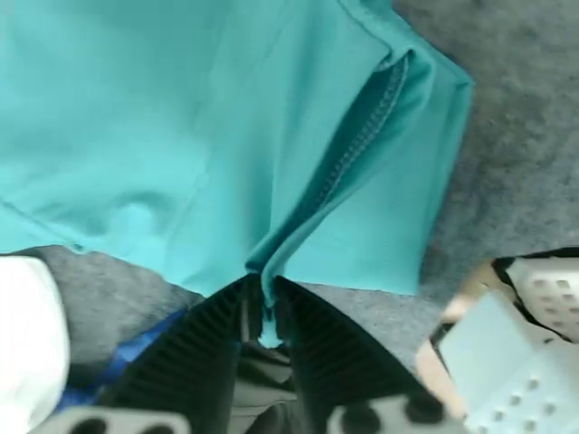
The teal shirt at column 227, row 136 lies at a distance from point column 88, row 225 of about 8.3cm.
Of the two, point column 166, row 130 and point column 306, row 53, the one nearest the camera is point column 306, row 53.
A straight line from point column 166, row 130 to point column 118, row 26 would be 4.5cm long.
The distance between the lens and point column 544, row 147 is 18.8cm.
The teal shirt at column 227, row 136 sits 17.9cm from the camera.
In camera coordinates, point column 562, row 283 has a depth of 19.2cm.
